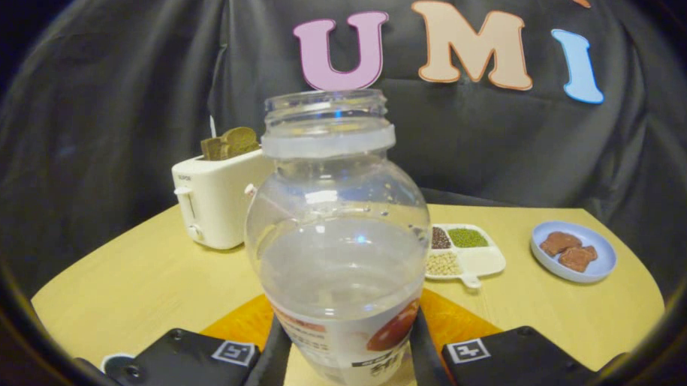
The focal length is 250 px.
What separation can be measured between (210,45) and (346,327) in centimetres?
104.0

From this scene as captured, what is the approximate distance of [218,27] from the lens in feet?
2.129

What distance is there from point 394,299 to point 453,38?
2.335 ft

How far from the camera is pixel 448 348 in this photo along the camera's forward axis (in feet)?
0.214

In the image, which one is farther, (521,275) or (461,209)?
(461,209)

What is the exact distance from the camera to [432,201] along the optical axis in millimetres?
674

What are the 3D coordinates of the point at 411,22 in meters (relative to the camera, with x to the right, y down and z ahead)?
(0.182, -0.544, 0.505)

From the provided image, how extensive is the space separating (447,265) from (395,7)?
2.490 ft

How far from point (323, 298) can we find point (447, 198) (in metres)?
0.656

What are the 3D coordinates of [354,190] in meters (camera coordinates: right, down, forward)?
(0.003, -0.001, 0.075)

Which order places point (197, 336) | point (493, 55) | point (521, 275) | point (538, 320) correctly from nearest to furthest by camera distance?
point (197, 336)
point (538, 320)
point (521, 275)
point (493, 55)

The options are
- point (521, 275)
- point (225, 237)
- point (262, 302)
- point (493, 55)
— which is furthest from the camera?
point (493, 55)

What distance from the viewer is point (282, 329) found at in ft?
0.312

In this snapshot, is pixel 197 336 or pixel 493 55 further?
pixel 493 55

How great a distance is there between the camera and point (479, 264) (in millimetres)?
294

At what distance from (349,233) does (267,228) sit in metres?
0.027

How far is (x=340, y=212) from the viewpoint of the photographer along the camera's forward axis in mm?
73

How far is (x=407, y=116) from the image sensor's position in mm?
614

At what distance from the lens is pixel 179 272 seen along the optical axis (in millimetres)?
317

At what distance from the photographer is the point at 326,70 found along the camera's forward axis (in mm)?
649

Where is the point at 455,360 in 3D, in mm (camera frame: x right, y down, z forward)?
(36, 65, 57)

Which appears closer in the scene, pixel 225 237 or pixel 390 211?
pixel 390 211

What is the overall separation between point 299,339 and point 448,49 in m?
0.717
